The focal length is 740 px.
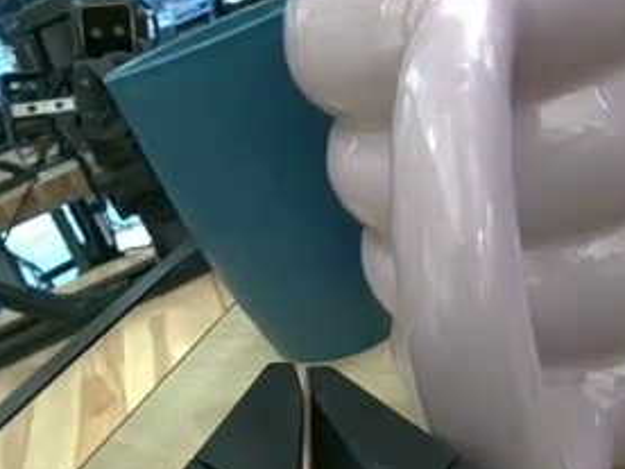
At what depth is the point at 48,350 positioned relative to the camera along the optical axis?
728mm

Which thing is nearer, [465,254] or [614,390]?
[465,254]

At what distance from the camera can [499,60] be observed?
0.296 ft

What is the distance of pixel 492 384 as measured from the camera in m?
0.081

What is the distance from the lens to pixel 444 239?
81mm

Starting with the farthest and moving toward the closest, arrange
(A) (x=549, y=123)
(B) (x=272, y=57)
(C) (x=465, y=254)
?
(B) (x=272, y=57) > (A) (x=549, y=123) > (C) (x=465, y=254)

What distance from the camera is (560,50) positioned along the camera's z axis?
104mm

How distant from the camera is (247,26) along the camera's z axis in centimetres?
17.5

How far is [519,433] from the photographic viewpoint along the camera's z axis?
3.24 inches

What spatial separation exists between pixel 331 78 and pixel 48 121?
502mm

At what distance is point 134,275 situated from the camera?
0.812 meters

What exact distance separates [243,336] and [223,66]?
0.377ft

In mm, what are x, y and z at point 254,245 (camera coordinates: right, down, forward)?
(-16, 3, 203)

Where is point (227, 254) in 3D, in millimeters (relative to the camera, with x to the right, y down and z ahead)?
(-24, 6, 209)

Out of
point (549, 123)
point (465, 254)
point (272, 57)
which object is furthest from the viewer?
point (272, 57)

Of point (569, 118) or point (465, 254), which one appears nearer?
point (465, 254)

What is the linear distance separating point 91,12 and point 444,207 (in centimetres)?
55.6

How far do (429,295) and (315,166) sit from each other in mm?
113

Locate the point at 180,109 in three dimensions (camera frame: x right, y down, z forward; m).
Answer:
(-0.033, -0.031, 0.185)

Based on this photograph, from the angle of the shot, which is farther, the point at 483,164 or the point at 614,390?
the point at 614,390

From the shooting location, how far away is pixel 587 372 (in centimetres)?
12.4

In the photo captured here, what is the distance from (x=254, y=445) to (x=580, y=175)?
62 millimetres
